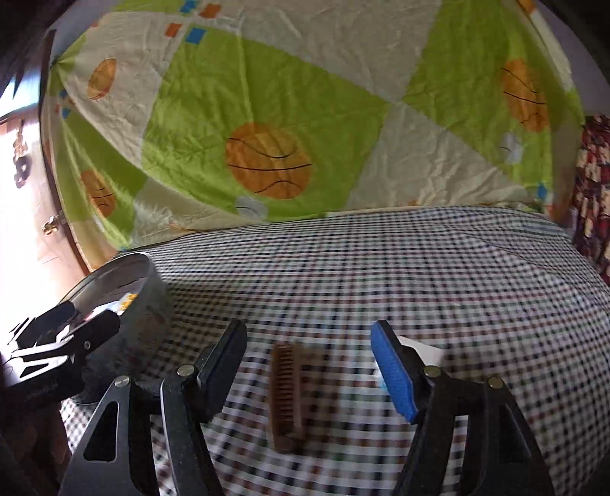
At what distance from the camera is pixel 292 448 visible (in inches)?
4.80

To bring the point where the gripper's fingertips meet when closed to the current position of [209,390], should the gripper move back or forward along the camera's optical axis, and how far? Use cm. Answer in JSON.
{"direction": "back", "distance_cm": 6.3}

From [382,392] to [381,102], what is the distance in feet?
1.31

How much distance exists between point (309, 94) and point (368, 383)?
15.81 inches

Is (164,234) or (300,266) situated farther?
(164,234)

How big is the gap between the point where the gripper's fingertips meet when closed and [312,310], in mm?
117

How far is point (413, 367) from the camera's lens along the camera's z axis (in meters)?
0.08

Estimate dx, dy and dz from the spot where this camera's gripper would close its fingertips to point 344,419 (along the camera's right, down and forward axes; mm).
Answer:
(25, 75, 10)

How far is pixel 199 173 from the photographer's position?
0.41 metres

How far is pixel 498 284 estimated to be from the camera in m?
0.21

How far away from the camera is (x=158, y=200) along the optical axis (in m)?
0.46

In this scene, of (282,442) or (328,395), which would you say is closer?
(282,442)

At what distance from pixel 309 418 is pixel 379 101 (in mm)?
428

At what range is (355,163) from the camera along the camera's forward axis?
378mm

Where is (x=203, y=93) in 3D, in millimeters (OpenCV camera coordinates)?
(-190, -307, 312)

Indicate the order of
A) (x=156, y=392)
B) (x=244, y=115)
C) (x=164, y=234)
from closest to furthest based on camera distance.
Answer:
(x=156, y=392) → (x=244, y=115) → (x=164, y=234)

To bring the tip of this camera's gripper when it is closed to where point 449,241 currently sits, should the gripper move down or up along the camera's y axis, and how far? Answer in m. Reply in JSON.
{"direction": "up", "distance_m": 0.068}

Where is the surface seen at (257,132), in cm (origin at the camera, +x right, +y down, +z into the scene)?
(-8.8, -22.7, 35.6)

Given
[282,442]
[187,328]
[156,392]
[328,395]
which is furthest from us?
[187,328]

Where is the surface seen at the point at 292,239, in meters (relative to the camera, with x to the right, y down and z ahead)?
(-0.026, -0.039, 0.398)

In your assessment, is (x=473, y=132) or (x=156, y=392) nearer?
(x=156, y=392)

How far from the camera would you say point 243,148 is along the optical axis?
37.5 cm

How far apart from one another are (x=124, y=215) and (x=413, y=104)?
2.312ft

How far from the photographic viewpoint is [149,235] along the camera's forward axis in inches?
20.12

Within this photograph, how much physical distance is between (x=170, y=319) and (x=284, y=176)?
30.3 centimetres

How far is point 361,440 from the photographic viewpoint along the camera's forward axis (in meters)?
0.12

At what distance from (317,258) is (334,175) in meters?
0.17
